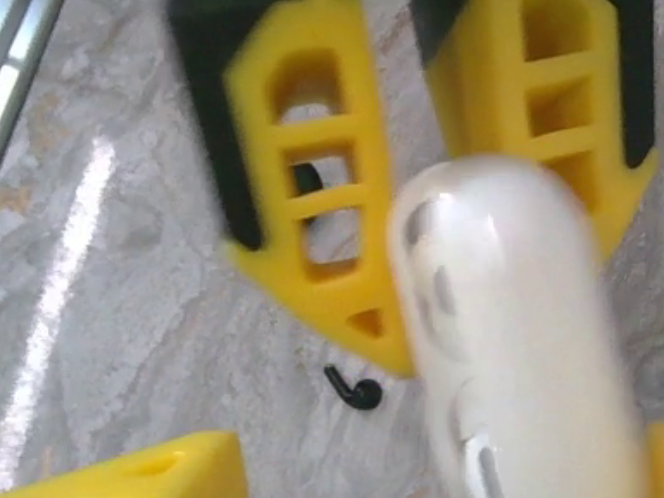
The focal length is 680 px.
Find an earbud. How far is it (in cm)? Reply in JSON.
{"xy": [361, 397], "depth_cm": 33.6}
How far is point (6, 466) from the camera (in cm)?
30.1
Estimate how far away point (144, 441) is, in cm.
31.4
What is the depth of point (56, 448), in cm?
30.7
